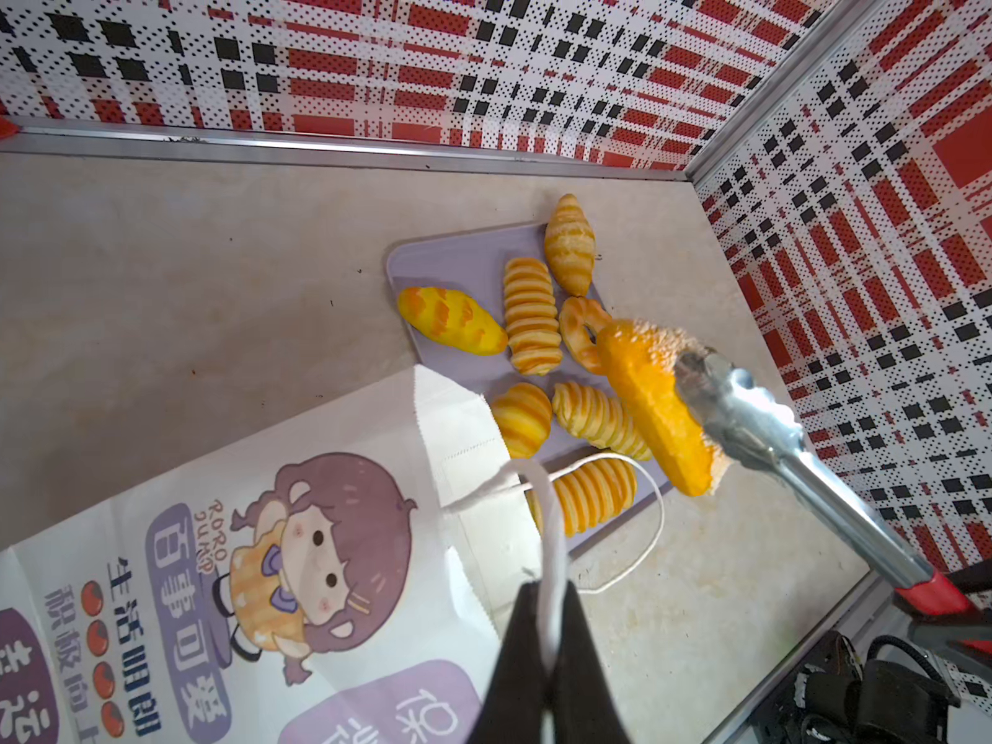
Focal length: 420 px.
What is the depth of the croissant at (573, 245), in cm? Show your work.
Real size ~ 6.7 cm
Endpoints: (544, 245), (595, 245)
Apparent size = 595 - 544 = 51 px
Distance from the camera = focal length * real size / apparent size = 420 * 6.7 / 51 = 55.2 cm
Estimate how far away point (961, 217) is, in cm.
56.1
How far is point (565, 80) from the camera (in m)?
0.588
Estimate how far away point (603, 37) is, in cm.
54.4
